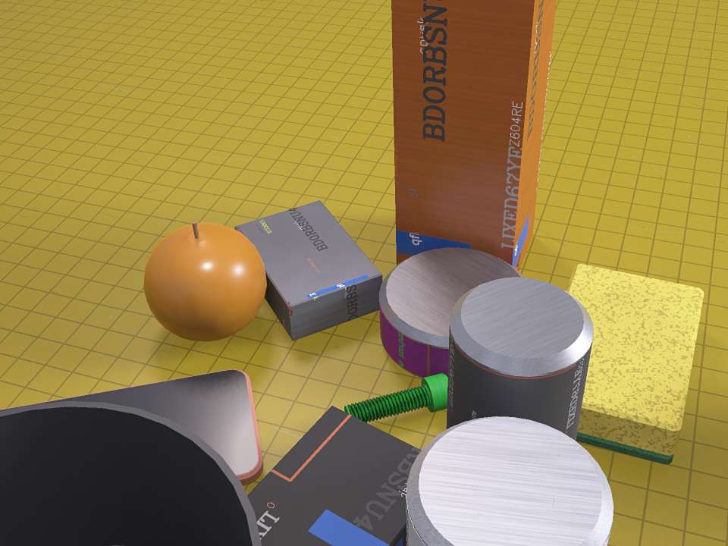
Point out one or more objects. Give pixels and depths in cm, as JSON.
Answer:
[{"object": "sponge", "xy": [636, 360], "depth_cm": 46.0}, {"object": "bolt", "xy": [404, 400], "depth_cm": 46.5}]

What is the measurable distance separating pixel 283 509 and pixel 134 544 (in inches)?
2.91

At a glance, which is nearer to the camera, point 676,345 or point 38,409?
point 38,409

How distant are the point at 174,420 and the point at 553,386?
0.737 feet

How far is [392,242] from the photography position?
591 millimetres

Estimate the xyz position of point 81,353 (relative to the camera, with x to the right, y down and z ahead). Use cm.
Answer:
(-16.4, 4.7, 52.0)

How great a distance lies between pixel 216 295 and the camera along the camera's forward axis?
0.484 m

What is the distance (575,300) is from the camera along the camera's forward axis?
33.7cm

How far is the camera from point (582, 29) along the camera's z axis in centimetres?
83.5

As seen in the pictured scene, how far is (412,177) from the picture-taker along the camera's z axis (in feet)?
1.697

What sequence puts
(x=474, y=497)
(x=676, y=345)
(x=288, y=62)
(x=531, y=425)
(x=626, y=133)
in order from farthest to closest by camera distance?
(x=288, y=62) > (x=626, y=133) > (x=676, y=345) > (x=531, y=425) > (x=474, y=497)

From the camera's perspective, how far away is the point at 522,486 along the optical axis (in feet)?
0.940

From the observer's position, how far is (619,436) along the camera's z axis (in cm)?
44.1

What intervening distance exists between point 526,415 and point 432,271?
0.192 meters

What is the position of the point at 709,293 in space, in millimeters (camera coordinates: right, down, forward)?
(208, 12, 540)

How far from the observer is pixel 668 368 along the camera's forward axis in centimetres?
45.5

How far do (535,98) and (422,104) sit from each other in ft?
0.203

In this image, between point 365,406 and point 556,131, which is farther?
point 556,131
